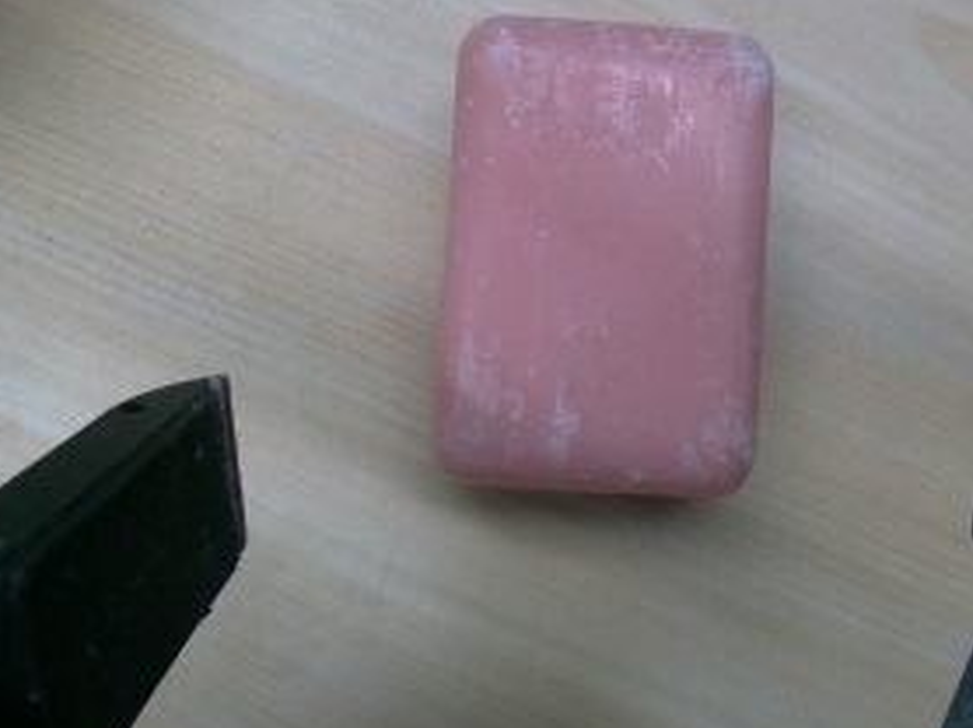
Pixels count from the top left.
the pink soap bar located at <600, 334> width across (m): 0.050
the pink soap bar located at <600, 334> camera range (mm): 117
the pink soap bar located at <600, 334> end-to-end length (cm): 7.4
